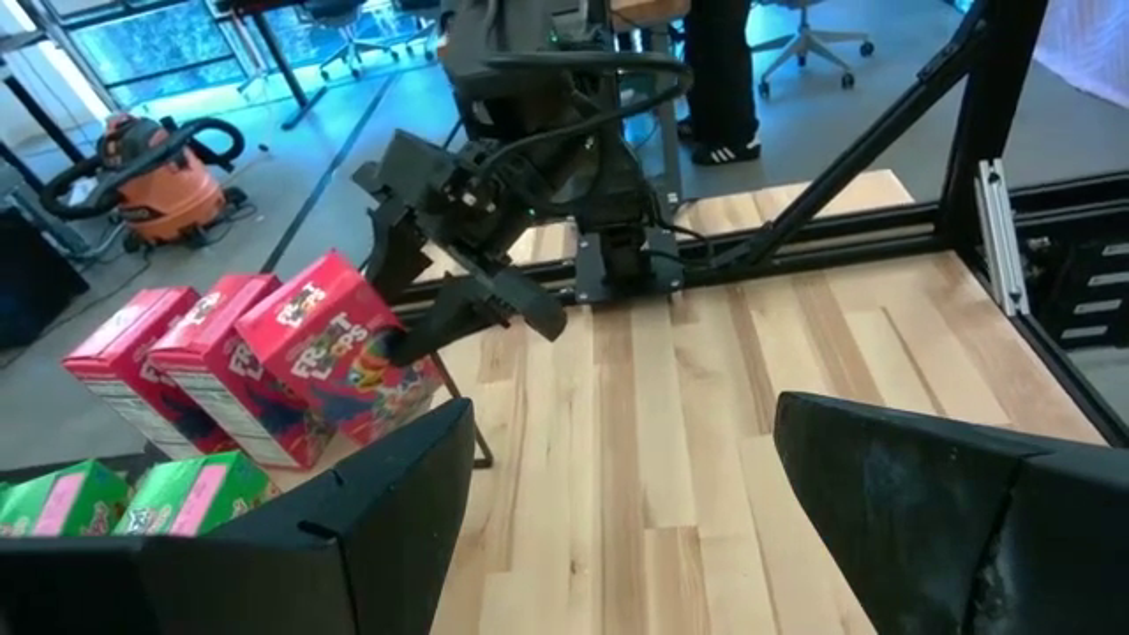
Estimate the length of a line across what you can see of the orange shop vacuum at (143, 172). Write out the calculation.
True span: about 68.1 cm
Endpoints: (143, 119), (143, 246)
Span in the image = 246 - 119 = 127 px
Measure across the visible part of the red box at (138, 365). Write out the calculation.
True span: about 9.5 cm
Endpoints: (124, 306), (159, 446)
Span in the image = sqrt((159 - 124)^2 + (446 - 306)^2) = 144 px
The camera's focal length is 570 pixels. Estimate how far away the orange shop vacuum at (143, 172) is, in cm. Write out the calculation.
Depth = focal length * true span / span in the image = 570 * 68.1 / 127 = 305.6 cm
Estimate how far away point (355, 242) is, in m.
2.638
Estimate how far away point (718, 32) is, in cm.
221.1
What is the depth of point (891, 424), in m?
0.079
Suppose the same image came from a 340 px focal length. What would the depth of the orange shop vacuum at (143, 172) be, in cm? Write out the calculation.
Depth = focal length * true span / span in the image = 340 * 68.1 / 127 = 182.3 cm
